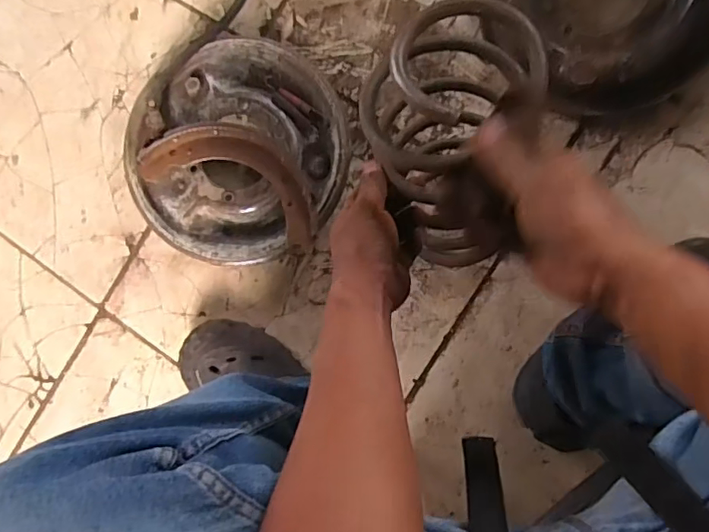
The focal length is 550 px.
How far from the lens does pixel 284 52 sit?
663mm

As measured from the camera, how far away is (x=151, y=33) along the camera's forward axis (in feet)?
2.450

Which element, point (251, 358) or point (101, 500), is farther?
point (251, 358)

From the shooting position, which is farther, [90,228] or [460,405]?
[90,228]

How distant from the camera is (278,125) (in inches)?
26.39

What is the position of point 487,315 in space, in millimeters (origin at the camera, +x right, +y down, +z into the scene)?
(159, 60, 658)

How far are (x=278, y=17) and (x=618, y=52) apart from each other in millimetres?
412

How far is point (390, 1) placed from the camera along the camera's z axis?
2.244ft

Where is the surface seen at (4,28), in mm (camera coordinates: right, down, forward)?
(-486, -330, 783)

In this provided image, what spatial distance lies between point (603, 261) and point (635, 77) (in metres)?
0.421

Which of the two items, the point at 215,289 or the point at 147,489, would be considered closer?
the point at 147,489

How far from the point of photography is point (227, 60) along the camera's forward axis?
673mm

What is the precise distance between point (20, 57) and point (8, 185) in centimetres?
17.6

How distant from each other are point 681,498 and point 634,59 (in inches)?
19.13

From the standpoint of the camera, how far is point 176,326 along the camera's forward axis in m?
0.726

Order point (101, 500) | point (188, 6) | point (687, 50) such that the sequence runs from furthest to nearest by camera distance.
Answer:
point (188, 6)
point (687, 50)
point (101, 500)

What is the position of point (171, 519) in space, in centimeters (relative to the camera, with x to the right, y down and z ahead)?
(-9.2, 12.8, 28.2)

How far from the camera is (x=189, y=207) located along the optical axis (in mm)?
686

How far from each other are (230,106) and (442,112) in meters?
0.392

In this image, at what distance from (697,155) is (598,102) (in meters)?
0.124

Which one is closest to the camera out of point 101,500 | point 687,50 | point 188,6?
point 101,500

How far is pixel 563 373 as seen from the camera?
0.525 meters

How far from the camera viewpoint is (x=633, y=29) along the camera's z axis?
60.5 cm
